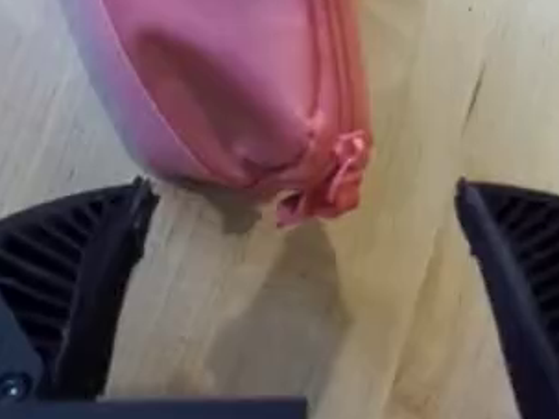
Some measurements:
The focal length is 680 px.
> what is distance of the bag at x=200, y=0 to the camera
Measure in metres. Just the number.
0.188
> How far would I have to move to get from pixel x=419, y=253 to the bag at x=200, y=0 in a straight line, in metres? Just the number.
0.174
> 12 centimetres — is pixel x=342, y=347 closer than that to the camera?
no
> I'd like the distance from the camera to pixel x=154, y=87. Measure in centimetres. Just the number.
21.3
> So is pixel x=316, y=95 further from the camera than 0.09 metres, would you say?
yes
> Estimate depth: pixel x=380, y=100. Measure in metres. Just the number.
0.303
